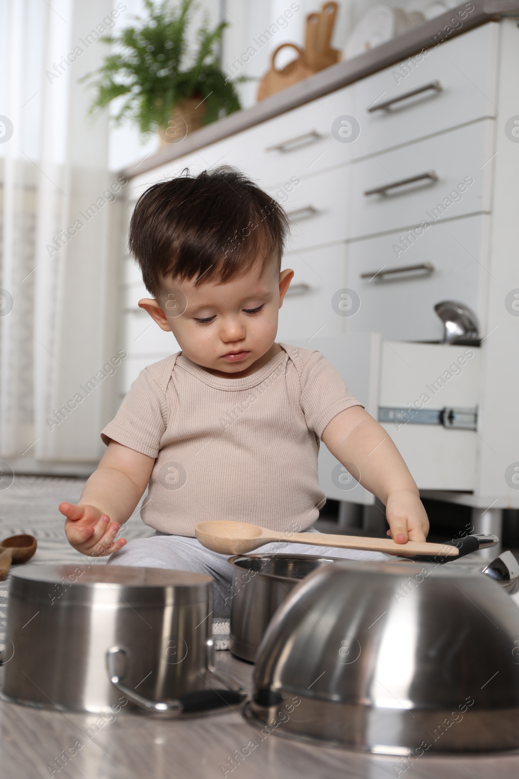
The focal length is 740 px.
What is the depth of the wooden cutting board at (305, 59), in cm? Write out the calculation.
Opposite edges: (336, 3), (258, 101)
Actual span: about 33.9 cm
Span in the image = sqrt((336 - 258)^2 + (101 - 3)^2) = 125 px
Distance = focal length * actual span / span in the image = 740 * 33.9 / 125 = 200.7 cm
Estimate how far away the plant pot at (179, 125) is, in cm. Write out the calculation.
Opposite edges: (159, 135), (204, 105)
Actual span: about 18.8 cm
Span in the image = sqrt((204 - 159)^2 + (135 - 105)^2) = 54 px
Distance = focal length * actual span / span in the image = 740 * 18.8 / 54 = 257.6 cm
